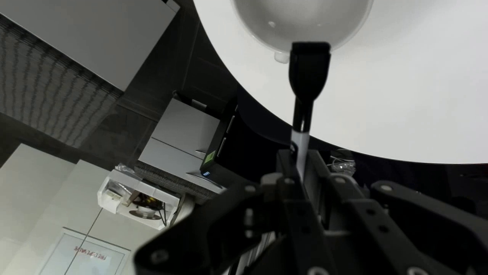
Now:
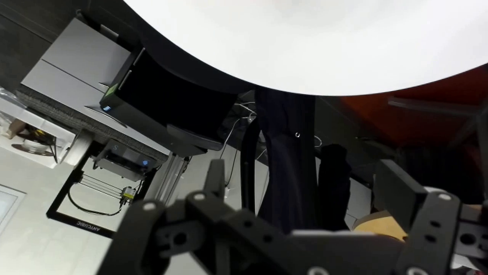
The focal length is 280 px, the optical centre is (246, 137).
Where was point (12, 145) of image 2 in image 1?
[129, 212]
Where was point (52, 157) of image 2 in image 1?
[160, 220]
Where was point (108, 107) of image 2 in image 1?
[207, 172]
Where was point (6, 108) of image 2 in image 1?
[127, 181]
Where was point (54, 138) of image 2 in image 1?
[163, 203]
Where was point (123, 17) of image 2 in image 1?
[211, 91]
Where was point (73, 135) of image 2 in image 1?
[177, 199]
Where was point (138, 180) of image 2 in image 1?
hidden
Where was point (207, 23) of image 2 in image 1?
[340, 117]
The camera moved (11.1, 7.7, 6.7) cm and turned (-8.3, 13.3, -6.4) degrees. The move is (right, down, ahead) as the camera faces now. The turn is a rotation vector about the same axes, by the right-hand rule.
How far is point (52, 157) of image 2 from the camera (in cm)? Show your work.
Same point in image 1: (160, 220)
Lens distortion: small
With the camera's turn undone = (160, 220) rotated by (8.3, -13.3, 6.4) degrees = (79, 169)
Shift in x = 79 - 52 = 27 px
Pixels from centre = 79 - 246 = -167 px
Depth = (focal length · move right - pixels from centre · move ahead) / shift = (280 · 11.1 - (-167) · 6.7) / 27 = (3108 - (-1118.9)) / 27 = 4226.9 / 27 = 156.6 cm
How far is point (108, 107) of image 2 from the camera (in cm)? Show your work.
Same point in image 1: (207, 172)
Lens distortion: small
With the camera's turn undone = (207, 172) rotated by (8.3, -13.3, 6.4) degrees = (136, 123)
Shift in x = 136 - 108 = 28 px
Pixels from centre = 136 - 246 = -110 px
Depth = (focal length · move right - pixels from centre · move ahead) / shift = (280 · 11.1 - (-110) · 6.7) / 28 = (3108 - (-737)) / 28 = 3845 / 28 = 137.3 cm
